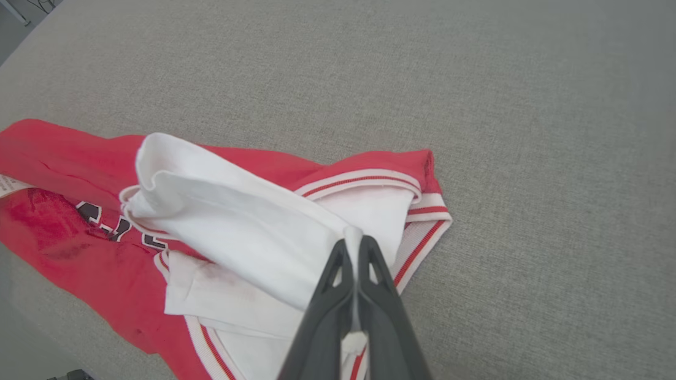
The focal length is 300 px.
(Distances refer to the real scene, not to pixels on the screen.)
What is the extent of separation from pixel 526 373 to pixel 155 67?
0.387m

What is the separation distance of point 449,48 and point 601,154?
12.7 cm

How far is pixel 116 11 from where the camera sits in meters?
0.407

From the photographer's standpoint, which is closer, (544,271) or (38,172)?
(544,271)

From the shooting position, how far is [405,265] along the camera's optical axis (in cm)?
16.6

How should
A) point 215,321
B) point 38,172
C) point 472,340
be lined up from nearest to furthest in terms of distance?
1. point 472,340
2. point 215,321
3. point 38,172

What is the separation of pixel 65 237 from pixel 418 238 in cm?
27.1

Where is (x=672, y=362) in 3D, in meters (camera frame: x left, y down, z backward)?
(-0.160, 0.082, -0.123)

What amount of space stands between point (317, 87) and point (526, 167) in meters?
0.158

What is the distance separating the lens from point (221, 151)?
0.234m

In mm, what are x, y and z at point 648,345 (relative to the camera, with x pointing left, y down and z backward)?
(-151, 75, -128)

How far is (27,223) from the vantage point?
25.6 centimetres

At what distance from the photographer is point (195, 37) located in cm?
32.1

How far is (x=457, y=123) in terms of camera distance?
0.658ft

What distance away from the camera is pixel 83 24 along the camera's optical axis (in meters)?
0.418

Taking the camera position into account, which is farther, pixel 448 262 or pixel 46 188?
pixel 46 188

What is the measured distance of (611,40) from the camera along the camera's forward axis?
8.32 inches
